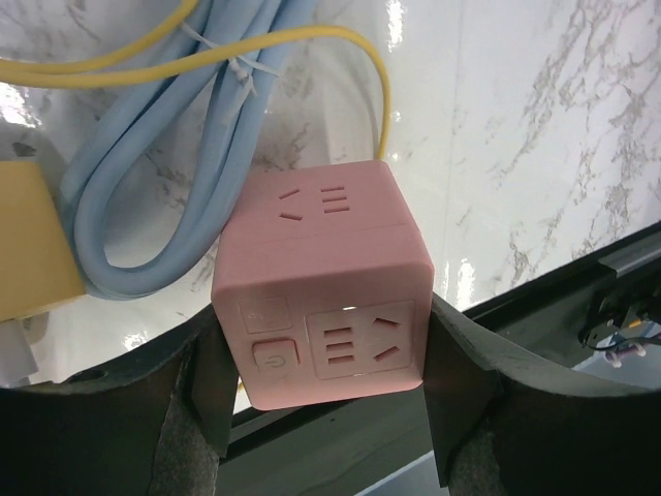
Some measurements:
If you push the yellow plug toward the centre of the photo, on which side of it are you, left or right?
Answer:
left
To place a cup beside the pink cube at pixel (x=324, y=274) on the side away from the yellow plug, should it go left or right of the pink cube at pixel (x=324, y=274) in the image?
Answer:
right
